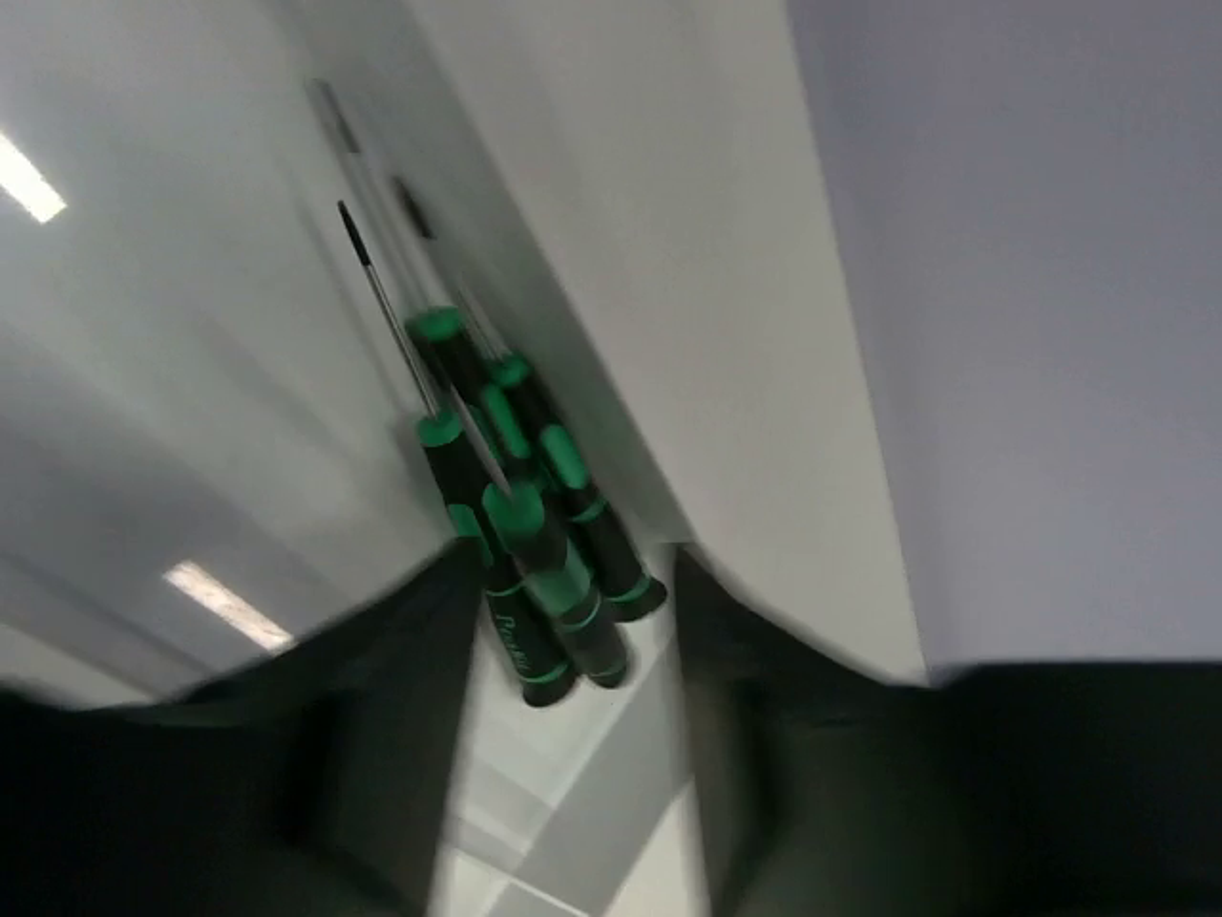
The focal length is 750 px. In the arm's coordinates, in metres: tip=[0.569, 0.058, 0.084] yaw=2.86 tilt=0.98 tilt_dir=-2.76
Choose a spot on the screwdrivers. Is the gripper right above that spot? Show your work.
Screwdrivers: at (524, 566)
Where the gripper would land: (495, 523)
Offset right in the image ≈ 0.004 m
Offset up in the image ≈ -0.011 m
Image right, in the arm's axes = (cos(yaw), sin(yaw)) = (cos(2.86), sin(2.86)) = (-0.961, 0.278)
Image up, in the arm's axes = (-sin(yaw), cos(yaw)) = (-0.278, -0.961)
Move = offset right × image right + offset up × image up = 0.004 × (-0.961, 0.278) + (-0.011) × (-0.278, -0.961) = (-0.001, 0.012) m
New position = tip + move = (0.569, 0.058) + (-0.001, 0.012) = (0.568, 0.070) m
Length of the move = √((-0.001)² + 0.012²) = 0.012 m
Lined up (within 0.02 m)? 0.012 < 0.02, so yes
